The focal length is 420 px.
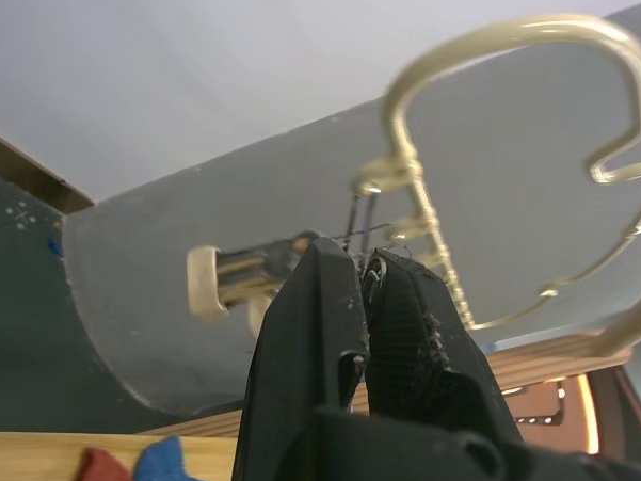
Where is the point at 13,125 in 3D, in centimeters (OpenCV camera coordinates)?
(-59.1, -22.1, 79.2)

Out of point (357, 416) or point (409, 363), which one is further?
point (409, 363)

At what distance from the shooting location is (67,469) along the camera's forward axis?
25.7 centimetres

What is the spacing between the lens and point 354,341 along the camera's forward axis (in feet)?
0.213

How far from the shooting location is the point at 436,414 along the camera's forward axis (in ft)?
0.216

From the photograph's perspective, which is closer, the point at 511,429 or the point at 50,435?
the point at 511,429

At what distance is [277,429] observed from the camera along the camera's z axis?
6.1 cm

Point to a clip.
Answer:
(246, 278)

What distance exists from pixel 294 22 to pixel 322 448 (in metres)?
0.750

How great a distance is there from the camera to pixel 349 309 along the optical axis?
6.9 centimetres

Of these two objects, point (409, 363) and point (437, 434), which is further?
point (409, 363)

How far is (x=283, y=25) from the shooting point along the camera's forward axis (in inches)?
27.15

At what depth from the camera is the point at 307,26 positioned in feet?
2.284

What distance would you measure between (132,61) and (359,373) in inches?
31.30

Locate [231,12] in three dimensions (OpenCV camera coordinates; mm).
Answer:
(-142, -365, 660)

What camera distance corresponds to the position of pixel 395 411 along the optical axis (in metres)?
0.070

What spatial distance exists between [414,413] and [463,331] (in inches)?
0.64

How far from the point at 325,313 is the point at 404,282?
0.021 m
